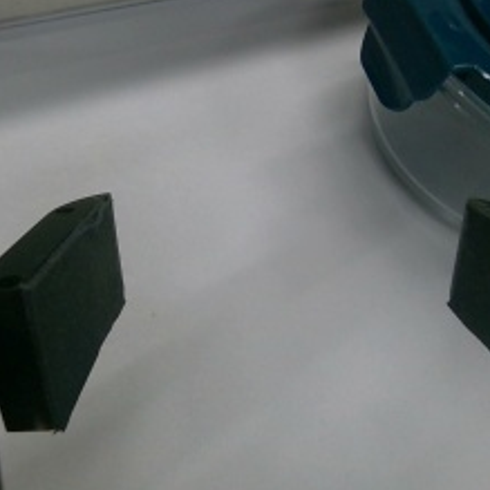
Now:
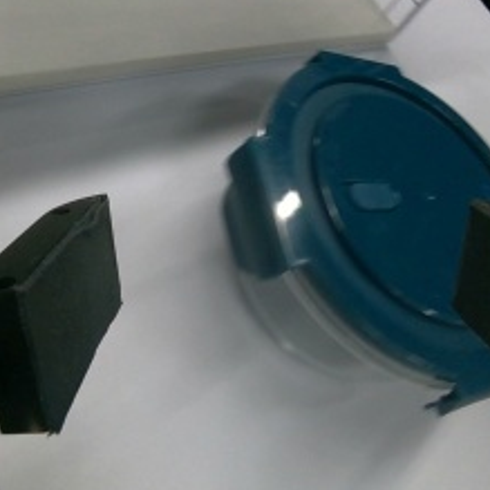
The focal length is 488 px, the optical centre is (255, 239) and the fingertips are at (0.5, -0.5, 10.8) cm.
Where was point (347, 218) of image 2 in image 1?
out of view
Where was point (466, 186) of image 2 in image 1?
out of view
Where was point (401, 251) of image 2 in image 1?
out of view
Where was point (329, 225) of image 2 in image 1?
[487, 37]
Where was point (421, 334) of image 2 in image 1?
out of view
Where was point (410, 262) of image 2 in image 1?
out of view
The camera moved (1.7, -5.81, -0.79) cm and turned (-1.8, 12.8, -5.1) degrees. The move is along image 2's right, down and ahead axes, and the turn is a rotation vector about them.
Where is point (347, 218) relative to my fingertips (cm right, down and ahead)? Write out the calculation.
In image 1: out of view, so can't triangulate
Depth ~ 16.9 cm
Right of the camera = (x - centre x) * depth / focal length = (347 - 255) * 16.9 / 488 = 3.2 cm
Down from the camera = (y - centre y) * depth / focal length = (218 - 239) * 16.9 / 488 = -0.7 cm
From the fingertips = (right, down, depth) - fingertips = (3.2, -0.7, 16.9) - (0.5, -0.5, 10.8) = (2.7, -0.2, 6.1) cm
Is that point where the fingertips would close? no
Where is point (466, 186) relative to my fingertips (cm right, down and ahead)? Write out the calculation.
In image 1: out of view, so can't triangulate
Depth ~ 21.4 cm
Right of the camera = (x - centre x) * depth / focal length = (466 - 255) * 21.4 / 488 = 9.3 cm
Down from the camera = (y - centre y) * depth / focal length = (186 - 239) * 21.4 / 488 = -2.3 cm
From the fingertips = (right, down, depth) - fingertips = (9.3, -2.3, 21.4) - (0.5, -0.5, 10.8) = (8.8, -1.8, 10.6) cm
Is that point where the fingertips would close? no
